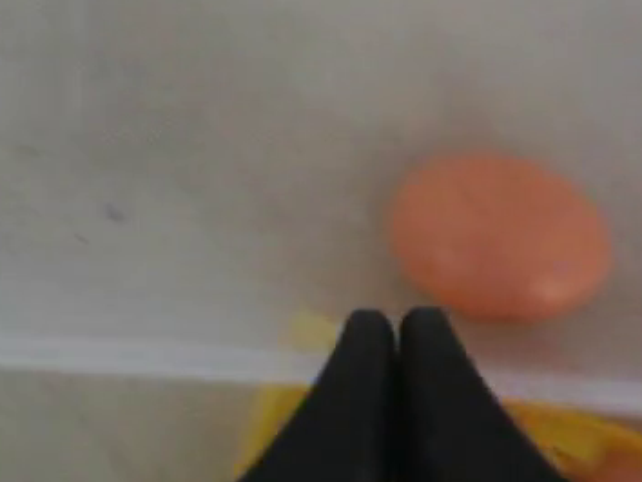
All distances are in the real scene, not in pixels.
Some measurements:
The spot at pixel column 336, row 241 and the spot at pixel column 55, row 356 are 0.085 m apart.
Straight-line distance, the spot at pixel column 29, row 334 to the spot at pixel column 543, row 91: 0.163 m.
Measured in 3D, the distance from the spot at pixel column 68, row 207 to the spot at pixel column 418, row 180 is 0.099 m.
The spot at pixel column 336, row 241 has a depth from the camera of 0.263 m.
The camera is separated from the spot at pixel column 68, row 207 by 0.259 m.
Along the camera's viewing axis, the spot at pixel column 55, row 356 is 0.268 m out.
